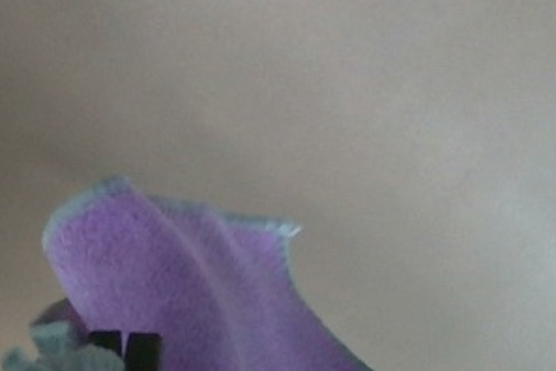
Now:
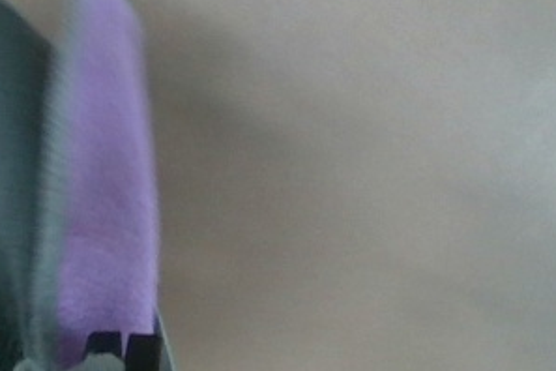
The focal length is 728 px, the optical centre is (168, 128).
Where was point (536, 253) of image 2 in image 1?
[399, 228]
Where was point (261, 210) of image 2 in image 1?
[48, 110]
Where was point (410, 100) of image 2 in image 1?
out of view
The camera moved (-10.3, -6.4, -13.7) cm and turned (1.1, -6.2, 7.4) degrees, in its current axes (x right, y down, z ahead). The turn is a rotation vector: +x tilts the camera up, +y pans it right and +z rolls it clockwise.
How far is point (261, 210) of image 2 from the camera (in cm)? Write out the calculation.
Same point in image 1: (48, 110)
Lens distortion: small
With the camera's turn undone = (48, 110) rotated by (-1.1, 6.2, -7.4) degrees = (127, 134)
Disparity in x = 127 - 261 = -134 px
Pixels from centre = 127 - 168 = -41 px
Depth = (focal length × move right - pixels from centre × move ahead) / disparity = (728 × (-10.3) - (-41) × (-13.7)) / (-134) = (-7498.4 - 561.7) / (-134) = -8060.1 / (-134) = 60.2 cm
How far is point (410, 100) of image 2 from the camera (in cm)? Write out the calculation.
Same point in image 1: out of view, so can't triangulate
Depth by eye ≈ 61.2 cm
